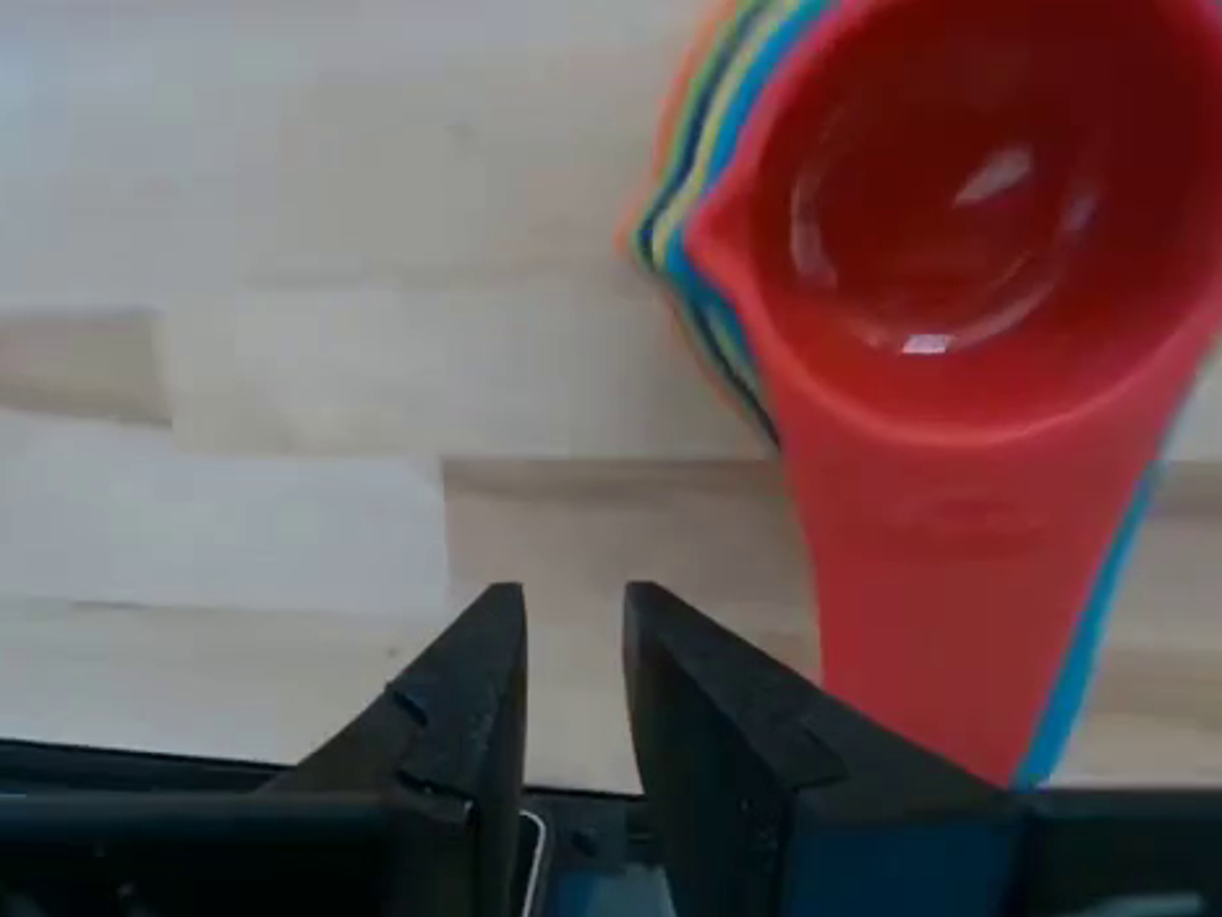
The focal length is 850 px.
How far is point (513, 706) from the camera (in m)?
0.077
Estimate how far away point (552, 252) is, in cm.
18.3
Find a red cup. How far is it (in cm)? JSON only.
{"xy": [983, 225], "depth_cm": 11.3}
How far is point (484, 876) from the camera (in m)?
0.062
